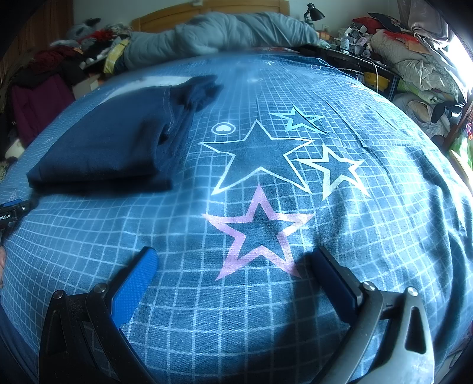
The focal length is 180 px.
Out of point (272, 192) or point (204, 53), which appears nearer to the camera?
point (272, 192)

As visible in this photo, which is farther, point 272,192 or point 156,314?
point 272,192

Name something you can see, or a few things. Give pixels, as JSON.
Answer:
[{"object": "lamp", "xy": [313, 13]}, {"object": "grey quilt", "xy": [221, 32]}]

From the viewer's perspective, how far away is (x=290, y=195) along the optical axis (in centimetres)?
13.3

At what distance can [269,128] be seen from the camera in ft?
0.64

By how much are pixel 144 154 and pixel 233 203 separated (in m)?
0.08

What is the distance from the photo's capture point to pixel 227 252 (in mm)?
109

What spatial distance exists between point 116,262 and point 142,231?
0.03 m

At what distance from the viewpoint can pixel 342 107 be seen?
0.784ft

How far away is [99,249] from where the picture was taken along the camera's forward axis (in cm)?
10.8

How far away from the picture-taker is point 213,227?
12.2 centimetres

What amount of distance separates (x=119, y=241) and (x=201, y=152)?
0.12m

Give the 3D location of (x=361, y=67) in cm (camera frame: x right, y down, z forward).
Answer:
(105.1, -106.4, 89.7)

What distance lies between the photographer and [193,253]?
11.0 cm

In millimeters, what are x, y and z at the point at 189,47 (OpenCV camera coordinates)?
(-266, -884, 775)

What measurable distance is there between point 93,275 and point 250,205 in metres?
0.13

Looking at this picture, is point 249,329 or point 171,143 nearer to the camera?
point 249,329

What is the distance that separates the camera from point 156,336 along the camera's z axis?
73mm
